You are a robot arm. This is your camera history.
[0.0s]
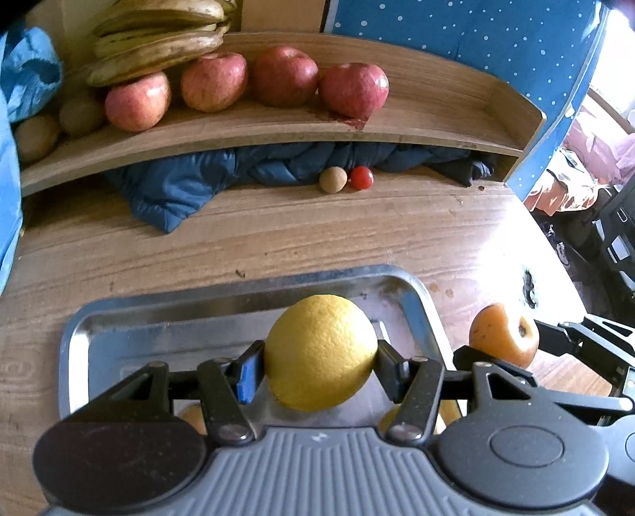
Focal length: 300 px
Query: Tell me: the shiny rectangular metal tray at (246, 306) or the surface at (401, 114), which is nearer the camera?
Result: Looks like the shiny rectangular metal tray at (246, 306).
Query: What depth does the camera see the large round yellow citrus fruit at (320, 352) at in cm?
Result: I'd estimate 12.0 centimeters.
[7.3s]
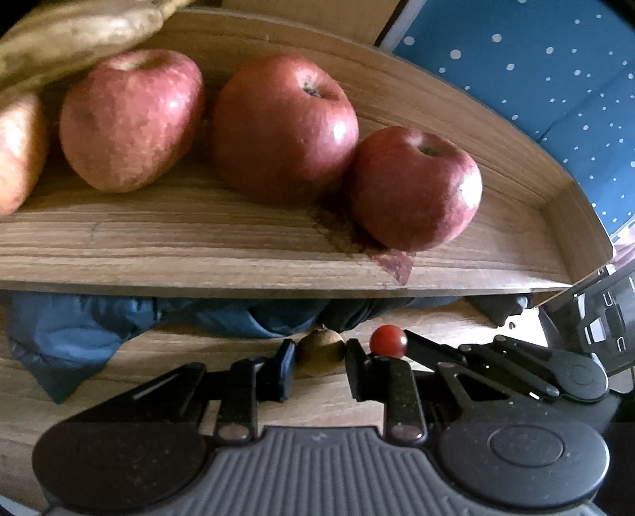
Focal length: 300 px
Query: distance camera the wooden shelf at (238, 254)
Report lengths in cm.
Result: I'd say 11.9 centimeters.
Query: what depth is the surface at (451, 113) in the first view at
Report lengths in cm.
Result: The surface at (451, 113) in the first view sits about 33.2 centimeters away.
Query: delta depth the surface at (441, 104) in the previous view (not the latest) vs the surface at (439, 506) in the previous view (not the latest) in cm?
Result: Close to 30.2 centimeters.
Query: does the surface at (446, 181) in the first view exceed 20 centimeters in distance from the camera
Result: yep
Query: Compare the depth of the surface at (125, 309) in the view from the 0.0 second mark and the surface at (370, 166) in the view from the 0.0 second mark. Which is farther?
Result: I think the surface at (370, 166) in the view from the 0.0 second mark.
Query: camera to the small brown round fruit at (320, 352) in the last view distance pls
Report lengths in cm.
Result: 14.0 centimeters.
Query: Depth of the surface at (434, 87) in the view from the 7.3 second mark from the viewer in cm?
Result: Looks like 14.8 centimeters.
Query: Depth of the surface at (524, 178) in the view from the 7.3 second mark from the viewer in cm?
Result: 23.4 centimeters from the camera.
